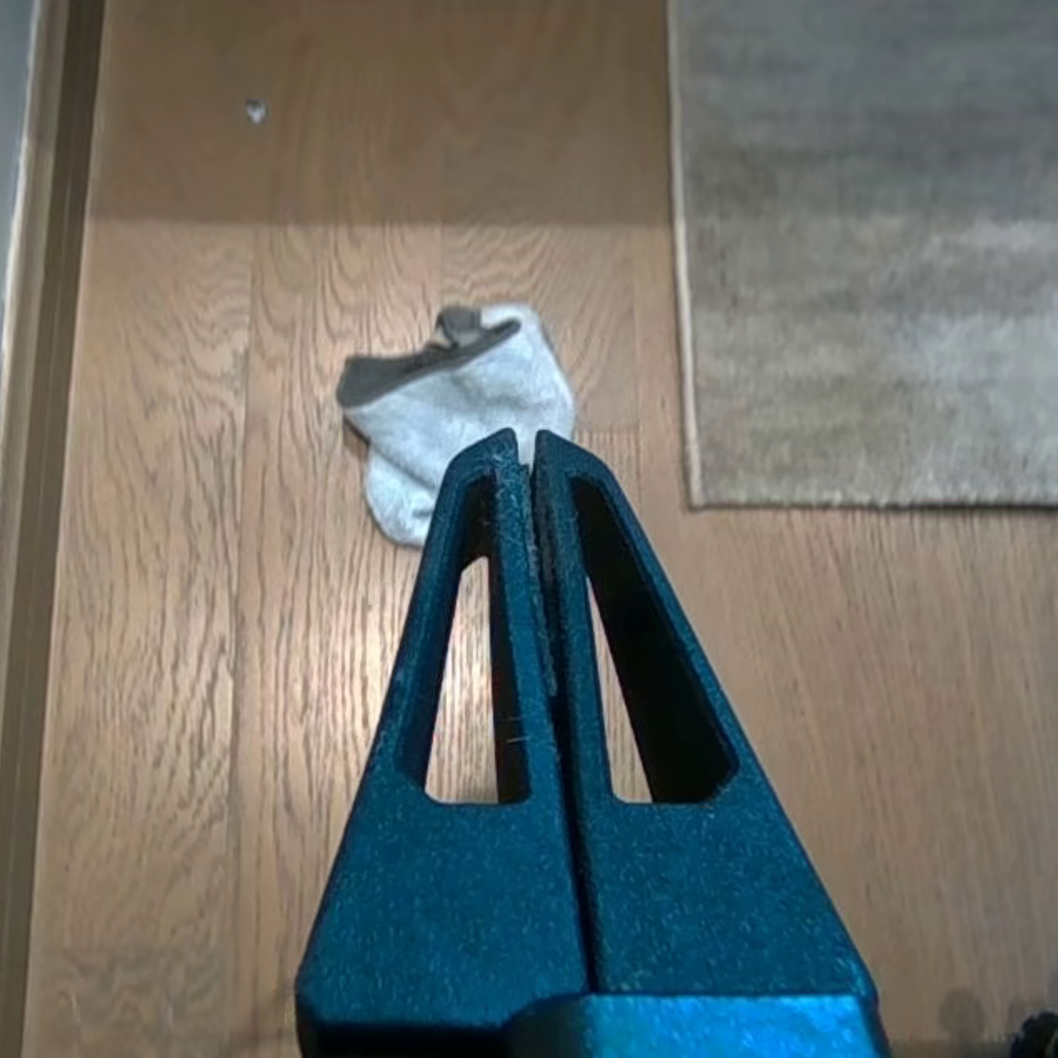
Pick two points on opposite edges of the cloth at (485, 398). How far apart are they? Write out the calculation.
Actual size ≈ 13.1 cm
Edges: (367, 462), (556, 360)
Size in pixels = sqrt((556 - 367)^2 + (462 - 360)^2) = 215 px
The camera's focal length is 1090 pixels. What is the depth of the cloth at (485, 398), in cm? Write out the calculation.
Distance from the camera = focal length * actual size / size in pixels = 1090 * 13.1 / 215 = 66.4 cm
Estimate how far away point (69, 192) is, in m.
0.707
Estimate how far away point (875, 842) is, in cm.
64.9
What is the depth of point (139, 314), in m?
0.717
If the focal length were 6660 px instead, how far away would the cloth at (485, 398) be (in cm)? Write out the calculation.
Distance from the camera = focal length * actual size / size in pixels = 6660 * 13.1 / 215 = 405.8 cm
